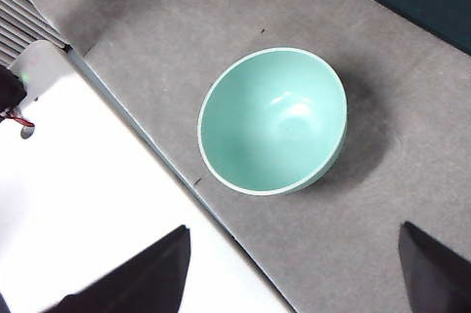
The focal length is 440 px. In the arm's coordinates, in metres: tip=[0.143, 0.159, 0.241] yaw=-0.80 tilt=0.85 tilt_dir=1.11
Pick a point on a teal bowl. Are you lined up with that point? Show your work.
Teal bowl: pixel (272, 124)
Spot straight below the gripper: (401, 293)
Offset right in the picture: about -0.096 m
Offset up in the picture: about 0.139 m
Picture right, in the arm's axes = (cos(yaw), sin(yaw)) = (cos(-0.80), sin(-0.80)) = (0.697, -0.717)
Picture up, in the arm's axes = (-sin(yaw), cos(yaw)) = (0.717, 0.697)
Move = offset right * picture right + offset up * picture up = -0.096 * (0.697, -0.717) + 0.139 * (0.717, 0.697) = (0.033, 0.166) m
Goal = tip + move = (0.143, 0.159) + (0.033, 0.166) = (0.176, 0.325) m
Length of the move = sqrt(0.033^2 + 0.166^2) = 0.169 m
Lined up (within 0.02 m)? 0.169 >= 0.02, so no
